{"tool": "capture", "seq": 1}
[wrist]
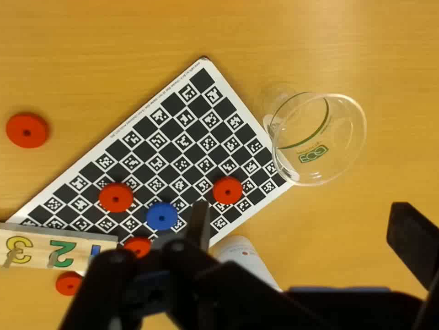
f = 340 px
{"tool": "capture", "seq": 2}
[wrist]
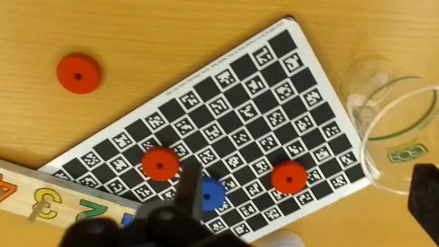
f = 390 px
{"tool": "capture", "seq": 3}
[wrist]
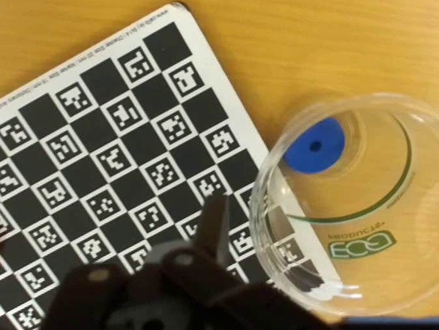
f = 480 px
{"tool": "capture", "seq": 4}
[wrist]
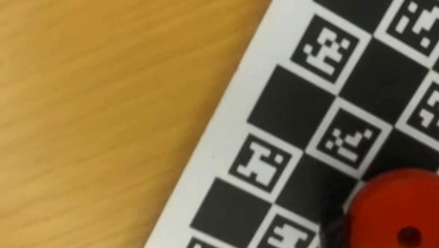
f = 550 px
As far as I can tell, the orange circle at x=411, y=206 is 14.7 cm from the camera.
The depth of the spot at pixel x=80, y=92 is 17.3 cm.
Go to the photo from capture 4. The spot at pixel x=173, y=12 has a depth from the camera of 16.4 cm.
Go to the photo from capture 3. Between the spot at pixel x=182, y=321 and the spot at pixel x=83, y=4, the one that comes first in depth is the spot at pixel x=182, y=321.
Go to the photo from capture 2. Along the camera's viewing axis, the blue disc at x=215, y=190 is 40.0 cm out.
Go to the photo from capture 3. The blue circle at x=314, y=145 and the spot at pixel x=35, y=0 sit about 16.8 cm from each other.
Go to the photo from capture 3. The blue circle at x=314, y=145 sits 25.3 cm from the camera.
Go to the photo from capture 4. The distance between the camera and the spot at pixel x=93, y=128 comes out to 17.6 cm.
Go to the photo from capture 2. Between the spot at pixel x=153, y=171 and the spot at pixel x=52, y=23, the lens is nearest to the spot at pixel x=52, y=23.
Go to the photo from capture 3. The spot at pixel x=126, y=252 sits 29.4 cm from the camera.
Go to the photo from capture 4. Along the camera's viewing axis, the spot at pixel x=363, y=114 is 16.1 cm out.
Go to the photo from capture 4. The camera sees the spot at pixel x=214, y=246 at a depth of 17.9 cm.
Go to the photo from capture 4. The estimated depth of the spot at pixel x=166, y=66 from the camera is 16.9 cm.
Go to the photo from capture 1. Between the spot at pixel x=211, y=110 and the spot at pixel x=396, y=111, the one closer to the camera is the spot at pixel x=211, y=110.
